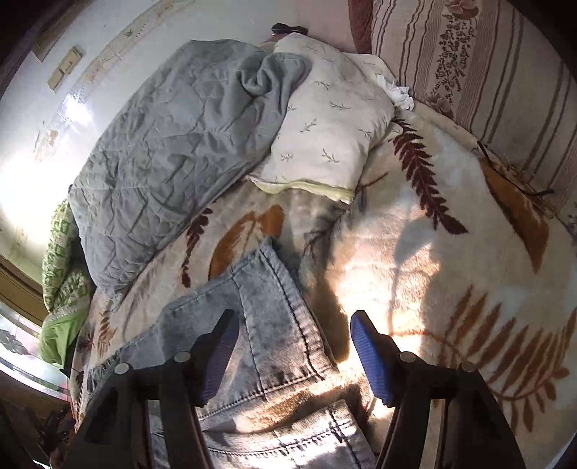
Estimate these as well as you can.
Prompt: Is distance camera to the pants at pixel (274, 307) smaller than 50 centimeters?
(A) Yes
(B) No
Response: (A) Yes

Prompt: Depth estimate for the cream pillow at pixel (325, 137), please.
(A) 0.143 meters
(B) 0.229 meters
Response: (B) 0.229 meters

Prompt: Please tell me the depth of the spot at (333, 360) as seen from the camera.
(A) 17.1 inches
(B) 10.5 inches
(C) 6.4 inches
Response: (C) 6.4 inches

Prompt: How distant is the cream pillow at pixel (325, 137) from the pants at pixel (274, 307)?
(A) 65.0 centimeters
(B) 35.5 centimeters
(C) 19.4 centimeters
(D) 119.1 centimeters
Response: (C) 19.4 centimeters

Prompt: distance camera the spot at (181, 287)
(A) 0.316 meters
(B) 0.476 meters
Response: (A) 0.316 meters

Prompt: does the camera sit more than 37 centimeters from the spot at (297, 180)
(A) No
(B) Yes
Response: (A) No

